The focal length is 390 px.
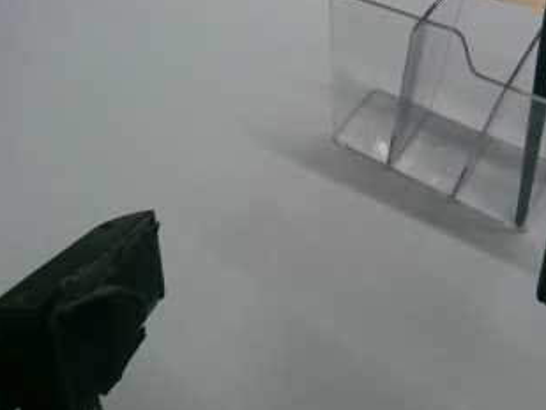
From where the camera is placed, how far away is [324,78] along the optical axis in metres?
0.277

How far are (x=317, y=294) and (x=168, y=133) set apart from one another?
0.152m

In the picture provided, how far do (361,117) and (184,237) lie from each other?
0.121 m

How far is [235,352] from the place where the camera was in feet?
0.620

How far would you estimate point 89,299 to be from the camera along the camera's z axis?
66 millimetres

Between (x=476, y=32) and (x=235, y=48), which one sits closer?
(x=476, y=32)

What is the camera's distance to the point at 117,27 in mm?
344

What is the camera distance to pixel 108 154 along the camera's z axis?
0.268m

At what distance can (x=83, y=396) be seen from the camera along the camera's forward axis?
0.214ft

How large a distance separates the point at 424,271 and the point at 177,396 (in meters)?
0.136

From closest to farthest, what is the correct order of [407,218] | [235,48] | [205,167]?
[407,218] → [205,167] → [235,48]

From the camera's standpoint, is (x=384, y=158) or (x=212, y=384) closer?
(x=212, y=384)

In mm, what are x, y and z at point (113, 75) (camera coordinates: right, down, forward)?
(-122, -101, 311)

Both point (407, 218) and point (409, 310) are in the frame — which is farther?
point (407, 218)

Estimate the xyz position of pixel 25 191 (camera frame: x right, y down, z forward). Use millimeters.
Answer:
(-157, -8, 261)

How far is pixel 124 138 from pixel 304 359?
0.190m

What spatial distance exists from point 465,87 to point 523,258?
0.334ft

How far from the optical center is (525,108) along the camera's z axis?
13.9 cm

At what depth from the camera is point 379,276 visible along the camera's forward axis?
197 millimetres

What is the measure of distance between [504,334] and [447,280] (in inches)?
1.41

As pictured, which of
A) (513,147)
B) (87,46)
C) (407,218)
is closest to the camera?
(513,147)

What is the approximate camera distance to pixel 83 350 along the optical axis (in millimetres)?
65

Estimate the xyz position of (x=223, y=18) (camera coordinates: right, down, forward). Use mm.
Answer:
(-41, -159, 332)
